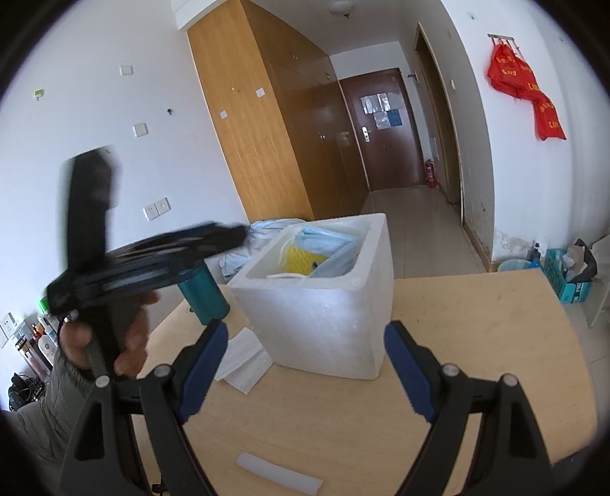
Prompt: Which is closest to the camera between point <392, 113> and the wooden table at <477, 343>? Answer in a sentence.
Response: The wooden table at <477, 343> is closer to the camera.

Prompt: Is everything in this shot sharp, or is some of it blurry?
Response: The black device on the left is blurry

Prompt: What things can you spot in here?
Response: Table, foam box, teal bottle, cabinets, door, fire extinguisher, red bags, hand

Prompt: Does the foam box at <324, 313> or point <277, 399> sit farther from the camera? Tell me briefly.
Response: point <277, 399>

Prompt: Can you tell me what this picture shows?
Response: A wide-angle view of a room shows a white foam box on a light wooden table, a hand holding a black device on the left, and a hallway leading to a brown door.

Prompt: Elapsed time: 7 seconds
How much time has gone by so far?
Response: 7 seconds have gone by so far.

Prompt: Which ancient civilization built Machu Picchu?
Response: The Inca

